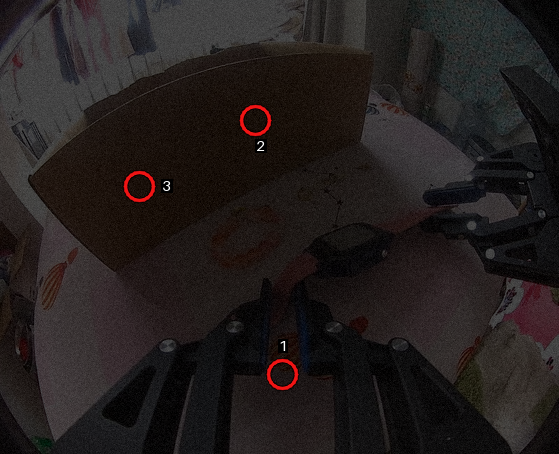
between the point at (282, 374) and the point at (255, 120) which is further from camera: The point at (255, 120)
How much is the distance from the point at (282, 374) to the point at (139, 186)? 14.8 centimeters
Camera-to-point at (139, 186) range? 11.9 centimeters
